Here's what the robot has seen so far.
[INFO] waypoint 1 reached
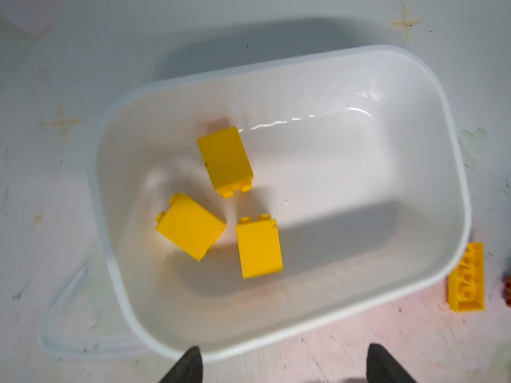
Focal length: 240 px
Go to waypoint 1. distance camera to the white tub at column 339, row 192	22.6 cm
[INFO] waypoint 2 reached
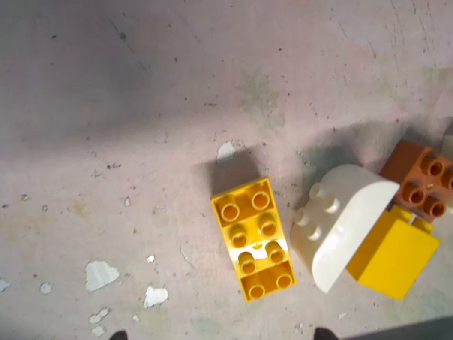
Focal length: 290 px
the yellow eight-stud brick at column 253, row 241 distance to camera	15.5 cm
